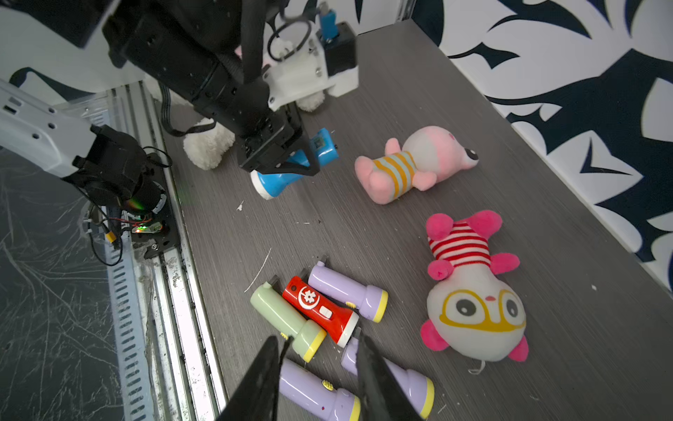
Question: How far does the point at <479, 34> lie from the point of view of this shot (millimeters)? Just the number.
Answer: 536

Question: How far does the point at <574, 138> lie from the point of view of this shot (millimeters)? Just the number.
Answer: 454

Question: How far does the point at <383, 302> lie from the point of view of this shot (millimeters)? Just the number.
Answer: 339

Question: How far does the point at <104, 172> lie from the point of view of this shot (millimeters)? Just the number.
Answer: 320

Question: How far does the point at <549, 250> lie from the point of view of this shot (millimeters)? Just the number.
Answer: 419

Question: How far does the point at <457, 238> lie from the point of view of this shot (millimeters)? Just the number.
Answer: 358

